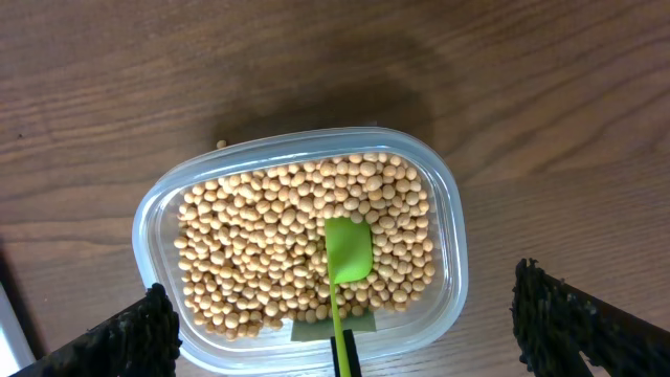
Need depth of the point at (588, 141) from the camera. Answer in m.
around 0.218 meters
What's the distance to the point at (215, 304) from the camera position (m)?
around 0.186 meters
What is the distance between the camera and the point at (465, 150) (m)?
around 0.221 meters
